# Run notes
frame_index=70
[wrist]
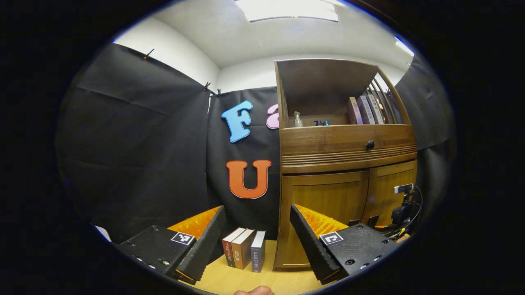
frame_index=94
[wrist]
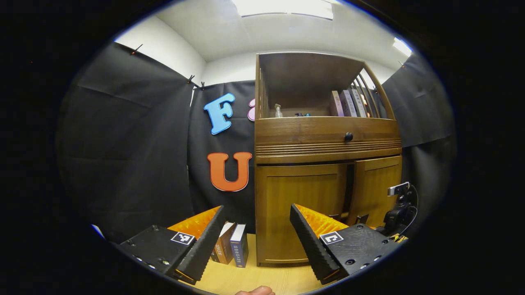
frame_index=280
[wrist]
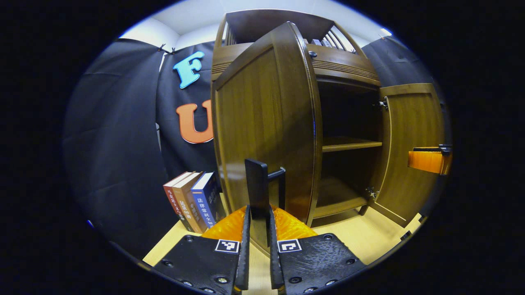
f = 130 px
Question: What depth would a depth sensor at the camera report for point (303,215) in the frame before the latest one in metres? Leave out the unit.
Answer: 0.113

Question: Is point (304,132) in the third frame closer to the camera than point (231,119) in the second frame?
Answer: Yes

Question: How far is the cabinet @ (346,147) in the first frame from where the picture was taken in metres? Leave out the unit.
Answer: 0.321

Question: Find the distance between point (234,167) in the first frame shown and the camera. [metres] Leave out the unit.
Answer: 0.882

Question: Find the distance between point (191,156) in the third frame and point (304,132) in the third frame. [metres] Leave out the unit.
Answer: 0.841

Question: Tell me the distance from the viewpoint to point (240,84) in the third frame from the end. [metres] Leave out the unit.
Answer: 1.459

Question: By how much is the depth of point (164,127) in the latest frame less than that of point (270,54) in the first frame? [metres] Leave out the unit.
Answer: 0.728

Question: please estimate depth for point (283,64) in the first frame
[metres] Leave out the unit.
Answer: 0.515

